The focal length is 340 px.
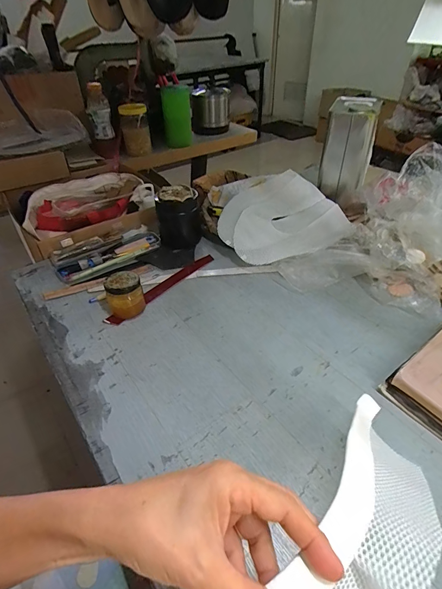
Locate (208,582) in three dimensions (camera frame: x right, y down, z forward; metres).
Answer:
(-0.007, 0.164, 0.194)

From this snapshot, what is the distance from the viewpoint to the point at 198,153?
1.29 metres

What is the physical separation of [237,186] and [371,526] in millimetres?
729

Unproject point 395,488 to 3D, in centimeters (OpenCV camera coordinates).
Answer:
(13.9, 15.4, 27.1)

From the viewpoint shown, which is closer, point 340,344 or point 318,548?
point 318,548

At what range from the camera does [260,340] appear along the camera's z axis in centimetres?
55.4

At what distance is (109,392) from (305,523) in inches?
13.45

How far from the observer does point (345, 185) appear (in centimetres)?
86.7

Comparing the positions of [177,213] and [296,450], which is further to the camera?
[177,213]

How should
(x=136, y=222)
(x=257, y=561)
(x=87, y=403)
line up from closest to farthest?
(x=257, y=561)
(x=87, y=403)
(x=136, y=222)

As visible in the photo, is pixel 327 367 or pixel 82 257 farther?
pixel 82 257

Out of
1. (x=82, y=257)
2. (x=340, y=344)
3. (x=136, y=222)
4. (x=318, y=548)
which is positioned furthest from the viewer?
(x=136, y=222)

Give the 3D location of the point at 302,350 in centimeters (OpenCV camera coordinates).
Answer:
(12.8, 8.8, 53.5)

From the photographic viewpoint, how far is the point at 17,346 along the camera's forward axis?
1.46 meters

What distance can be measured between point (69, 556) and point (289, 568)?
147mm

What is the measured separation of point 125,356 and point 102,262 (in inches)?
9.69

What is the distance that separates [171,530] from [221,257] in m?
0.56

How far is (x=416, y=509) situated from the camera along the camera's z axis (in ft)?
0.83

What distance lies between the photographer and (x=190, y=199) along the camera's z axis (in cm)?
70.2

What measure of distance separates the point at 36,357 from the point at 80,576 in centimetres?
112.3

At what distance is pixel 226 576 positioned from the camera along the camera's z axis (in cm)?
19.8

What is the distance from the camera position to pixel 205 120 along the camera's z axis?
4.033 ft

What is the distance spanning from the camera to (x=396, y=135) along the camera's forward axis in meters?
1.74
